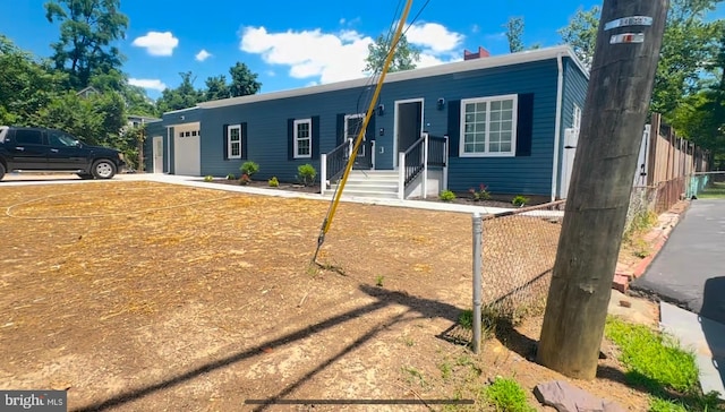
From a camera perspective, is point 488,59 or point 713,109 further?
point 713,109

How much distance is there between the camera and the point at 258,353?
90.6 inches

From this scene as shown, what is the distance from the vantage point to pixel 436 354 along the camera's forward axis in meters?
2.43

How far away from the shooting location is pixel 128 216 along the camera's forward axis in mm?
6199

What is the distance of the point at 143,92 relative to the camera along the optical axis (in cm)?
5275

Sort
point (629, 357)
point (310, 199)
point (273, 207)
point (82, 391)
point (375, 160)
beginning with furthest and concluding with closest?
1. point (375, 160)
2. point (310, 199)
3. point (273, 207)
4. point (629, 357)
5. point (82, 391)

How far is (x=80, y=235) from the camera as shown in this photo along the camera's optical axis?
4816 mm

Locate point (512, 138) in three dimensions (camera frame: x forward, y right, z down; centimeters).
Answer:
(961, 373, -168)

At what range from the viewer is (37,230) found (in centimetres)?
507

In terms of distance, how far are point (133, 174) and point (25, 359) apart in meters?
17.8

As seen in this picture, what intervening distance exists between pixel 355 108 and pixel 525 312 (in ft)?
33.0

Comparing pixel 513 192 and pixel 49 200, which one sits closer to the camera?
pixel 49 200

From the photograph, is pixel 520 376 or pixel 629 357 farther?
pixel 629 357

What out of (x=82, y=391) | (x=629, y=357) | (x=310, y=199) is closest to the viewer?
(x=82, y=391)

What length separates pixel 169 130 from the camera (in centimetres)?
1884

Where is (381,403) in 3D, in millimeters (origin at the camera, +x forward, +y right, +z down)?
(1953, 94, 999)

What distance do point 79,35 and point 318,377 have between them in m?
49.1

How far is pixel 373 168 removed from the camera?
39.6 ft

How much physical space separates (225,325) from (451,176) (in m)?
8.89

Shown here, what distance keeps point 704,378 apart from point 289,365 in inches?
107

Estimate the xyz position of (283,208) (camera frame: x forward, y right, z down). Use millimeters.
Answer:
(7449, -1517, 55)

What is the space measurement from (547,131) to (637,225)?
131 inches

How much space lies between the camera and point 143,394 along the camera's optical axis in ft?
6.22
